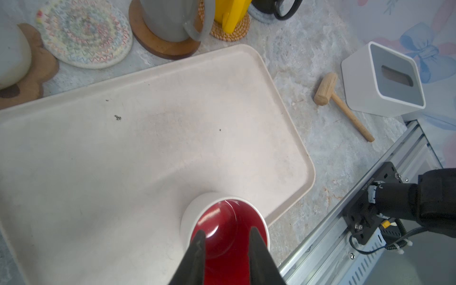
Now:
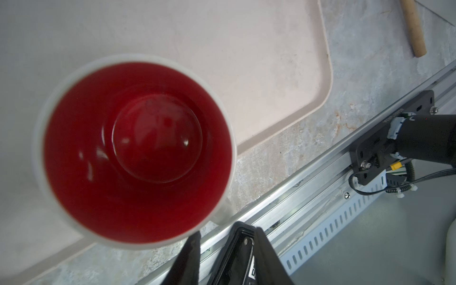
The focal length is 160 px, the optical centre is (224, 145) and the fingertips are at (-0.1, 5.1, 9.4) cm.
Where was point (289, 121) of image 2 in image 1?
[292, 201]
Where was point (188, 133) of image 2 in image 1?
[228, 218]
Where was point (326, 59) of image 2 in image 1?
[307, 156]
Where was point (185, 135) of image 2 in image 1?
[226, 220]
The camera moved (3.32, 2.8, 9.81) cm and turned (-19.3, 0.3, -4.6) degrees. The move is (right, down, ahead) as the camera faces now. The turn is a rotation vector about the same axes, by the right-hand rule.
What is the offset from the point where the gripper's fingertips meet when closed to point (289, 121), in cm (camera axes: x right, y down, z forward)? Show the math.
In image 1: (292, 201)
Lens distortion: small, but non-square pixels can throw off triangulation
Estimated depth ≈ 18.8 cm
Right of the camera = (x - centre x) · depth / focal length = (289 - 224) · 18.8 / 160 = 7.6 cm
Down from the camera = (y - centre y) · depth / focal length = (121 - 145) · 18.8 / 160 = -2.8 cm
From the fingertips = (right, down, depth) - fingertips = (7.6, -2.8, 18.8) - (-0.1, 5.1, 9.4) = (7.7, -7.9, 9.4) cm
Is that point where the fingertips would close? no
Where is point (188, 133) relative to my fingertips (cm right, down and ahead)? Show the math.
In image 1: (228, 218)
Lens distortion: small
Corrected for the turn = (228, 218) rotated by (19.3, -0.3, 4.6) degrees = (224, 160)
Disparity in x = 224 - 188 = 36 px
Pixels from centre = 224 - 224 = 0 px
Depth = (focal length · move right - pixels from centre · move ahead) / disparity = (160 · 3.32 - 0 · 9.81) / 36 = (531.2 - 0) / 36 = 531.2 / 36 = 14.8 cm
Right of the camera = (x - centre x) · depth / focal length = (188 - 224) · 14.8 / 160 = -3.3 cm
Down from the camera = (y - centre y) · depth / focal length = (133 - 145) · 14.8 / 160 = -1.1 cm
From the fingertips = (right, down, depth) - fingertips = (-3.3, -1.1, 14.8) - (-0.1, 5.1, 9.4) = (-3.2, -6.2, 5.4) cm
Is that point where the fingertips would close? no
